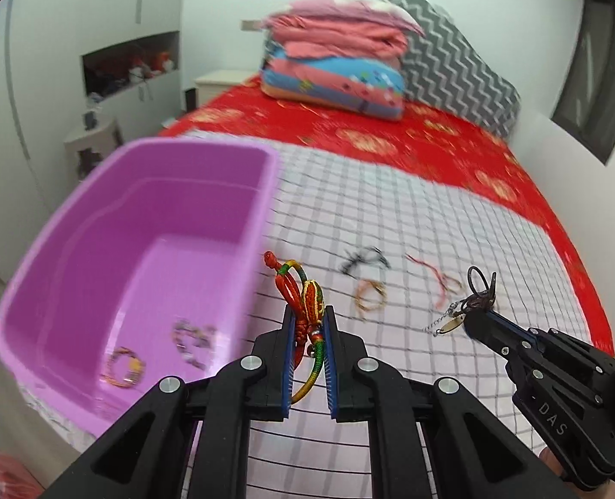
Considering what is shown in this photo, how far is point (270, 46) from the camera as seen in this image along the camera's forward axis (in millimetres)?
1385

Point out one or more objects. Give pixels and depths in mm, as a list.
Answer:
- purple bin [137, 235]: 370 mm
- grey zigzag pillow [455, 67]: 1191 mm
- red bedspread [438, 145]: 1003 mm

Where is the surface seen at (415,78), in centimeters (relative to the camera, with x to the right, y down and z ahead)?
(69.3, -109.9, 132.8)

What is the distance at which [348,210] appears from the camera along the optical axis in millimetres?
566

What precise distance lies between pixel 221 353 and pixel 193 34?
2.427 m

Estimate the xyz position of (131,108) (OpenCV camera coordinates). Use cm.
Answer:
(-127.8, -101.8, 138.3)

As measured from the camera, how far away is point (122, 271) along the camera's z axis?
33.4cm

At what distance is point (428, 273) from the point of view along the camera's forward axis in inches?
18.88

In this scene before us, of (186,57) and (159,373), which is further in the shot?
(186,57)

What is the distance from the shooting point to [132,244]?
35.9 centimetres

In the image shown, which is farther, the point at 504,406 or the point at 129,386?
the point at 504,406

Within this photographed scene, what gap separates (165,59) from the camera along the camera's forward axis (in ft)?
5.097

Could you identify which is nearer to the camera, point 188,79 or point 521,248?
point 521,248

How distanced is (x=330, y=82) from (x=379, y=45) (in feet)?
0.929

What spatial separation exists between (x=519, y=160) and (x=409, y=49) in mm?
1208

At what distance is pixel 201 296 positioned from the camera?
14.68 inches

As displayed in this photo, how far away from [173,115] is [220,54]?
0.698 metres

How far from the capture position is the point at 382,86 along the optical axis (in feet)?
2.986
